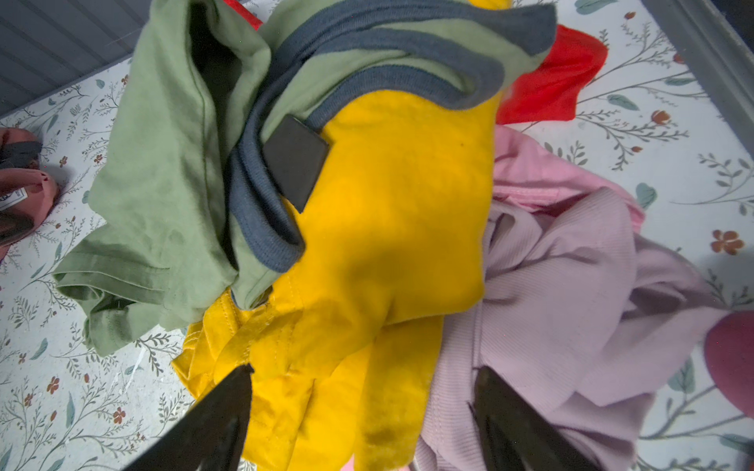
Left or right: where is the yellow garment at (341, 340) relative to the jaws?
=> Relative to the end effector, the yellow garment at (341, 340) falls on the left.
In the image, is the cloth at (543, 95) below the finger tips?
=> No.
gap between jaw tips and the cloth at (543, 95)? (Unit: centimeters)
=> Right now, the cloth at (543, 95) is 24.7 cm from the gripper tips.
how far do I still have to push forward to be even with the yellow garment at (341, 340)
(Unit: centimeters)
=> To be level with the yellow garment at (341, 340), the gripper must still advance 3.9 cm.
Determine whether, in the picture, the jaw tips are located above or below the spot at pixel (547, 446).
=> In the picture, the jaw tips are above the spot at pixel (547, 446).
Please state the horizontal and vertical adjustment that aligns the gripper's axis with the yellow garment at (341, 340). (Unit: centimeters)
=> To line the gripper up with the yellow garment at (341, 340) in its own frame, it should move 1.0 cm to the left and 2.5 cm down.
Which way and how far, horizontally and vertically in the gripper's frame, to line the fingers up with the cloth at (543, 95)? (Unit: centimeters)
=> To center the cloth at (543, 95) on the tool axis, the gripper moves 15.1 cm to the right and 8.2 cm up.
